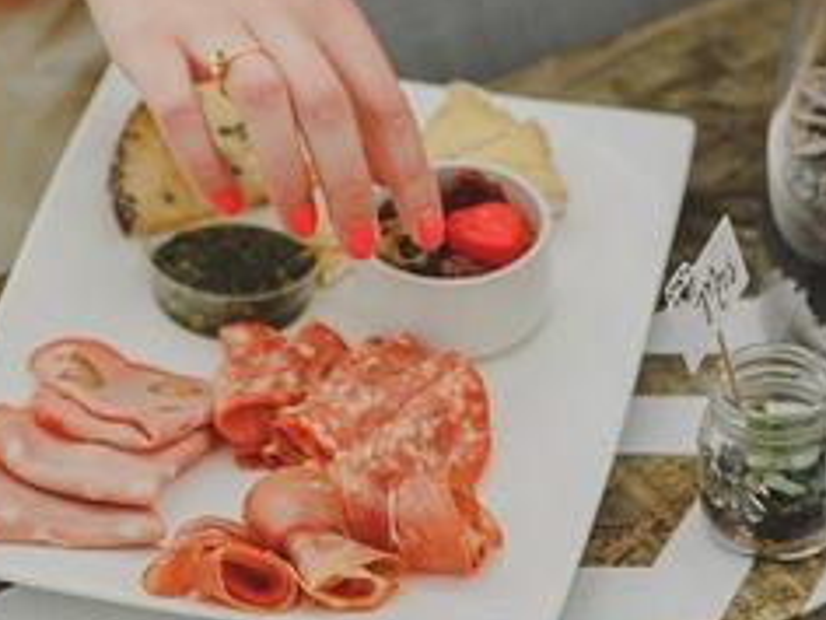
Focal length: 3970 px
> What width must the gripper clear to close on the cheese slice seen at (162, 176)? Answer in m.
0.05
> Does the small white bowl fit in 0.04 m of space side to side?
No
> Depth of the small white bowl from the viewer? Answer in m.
1.34
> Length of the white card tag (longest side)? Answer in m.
0.05
